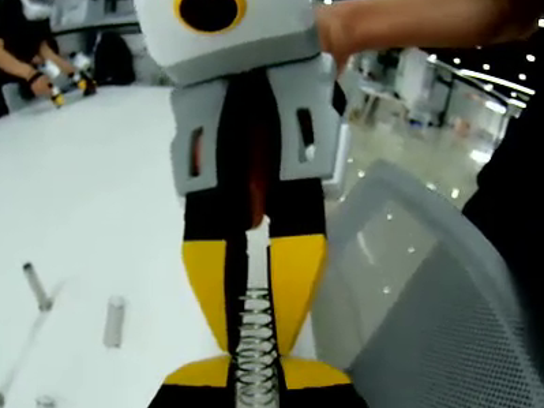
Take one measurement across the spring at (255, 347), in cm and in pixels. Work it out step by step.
Actual size ≈ 1.5 cm
Edge pixels: (237, 347), (276, 347)
Size in the image = 276 - 237 = 39 px
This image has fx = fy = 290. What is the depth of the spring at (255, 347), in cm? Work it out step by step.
Distance from the camera = focal length * actual size / size in the image = 290 * 1.5 / 39 = 11.2 cm
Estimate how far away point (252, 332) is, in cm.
10.8
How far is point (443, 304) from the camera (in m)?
0.196
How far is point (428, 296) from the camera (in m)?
0.213
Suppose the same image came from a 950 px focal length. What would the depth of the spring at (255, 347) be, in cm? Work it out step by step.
Distance from the camera = focal length * actual size / size in the image = 950 * 1.5 / 39 = 36.5 cm
